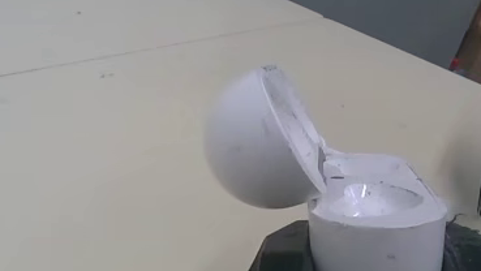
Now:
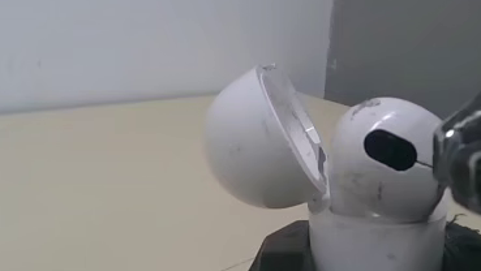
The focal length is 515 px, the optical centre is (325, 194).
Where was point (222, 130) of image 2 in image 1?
moved
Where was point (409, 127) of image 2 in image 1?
moved
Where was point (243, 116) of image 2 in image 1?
moved
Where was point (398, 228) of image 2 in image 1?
moved
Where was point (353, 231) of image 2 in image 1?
moved
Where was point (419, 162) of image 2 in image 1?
moved
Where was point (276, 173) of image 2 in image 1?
moved
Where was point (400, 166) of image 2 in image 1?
moved
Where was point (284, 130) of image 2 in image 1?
moved
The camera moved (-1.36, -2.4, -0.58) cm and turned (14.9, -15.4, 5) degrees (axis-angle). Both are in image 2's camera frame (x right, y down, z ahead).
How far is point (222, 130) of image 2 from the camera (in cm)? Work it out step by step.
Same point in image 1: it moved, so can't triangulate
Depth by eye ~ 7.4 cm
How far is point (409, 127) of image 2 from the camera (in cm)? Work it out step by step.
Same point in image 1: it moved, so can't triangulate
Depth by eye ~ 6.8 cm
